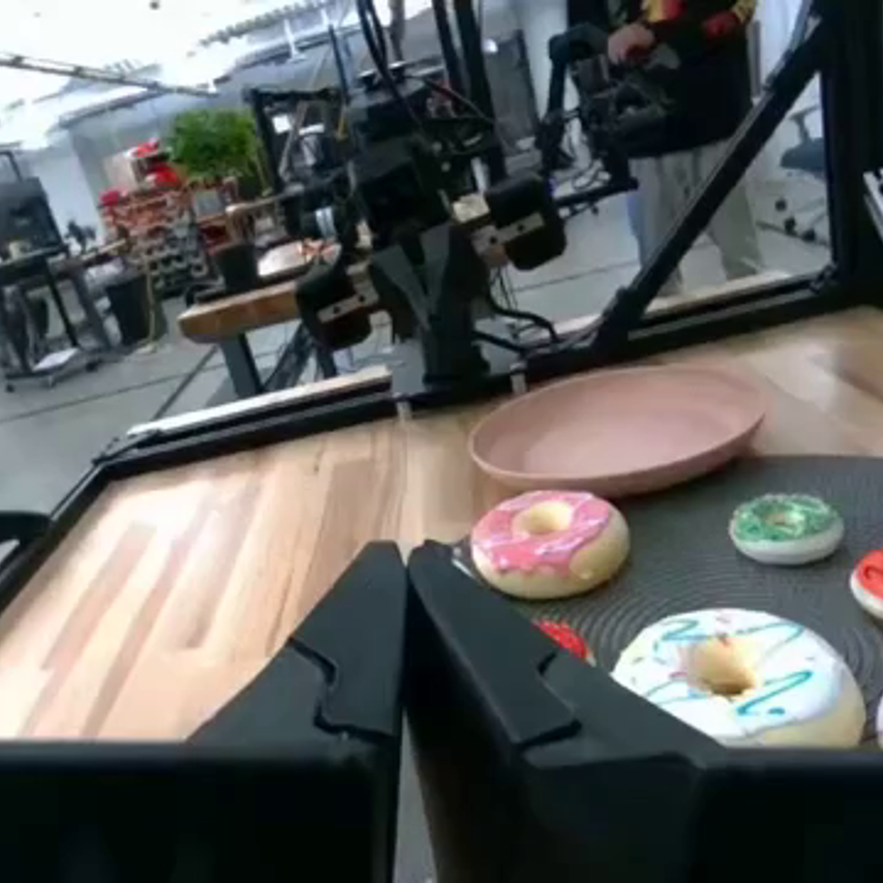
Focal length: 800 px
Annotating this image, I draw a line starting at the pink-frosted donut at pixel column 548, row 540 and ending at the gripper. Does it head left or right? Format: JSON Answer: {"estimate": "left"}
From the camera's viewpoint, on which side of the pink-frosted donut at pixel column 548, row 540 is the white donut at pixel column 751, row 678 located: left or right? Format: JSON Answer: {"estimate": "right"}
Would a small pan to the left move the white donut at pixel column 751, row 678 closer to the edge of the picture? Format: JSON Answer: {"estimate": "yes"}
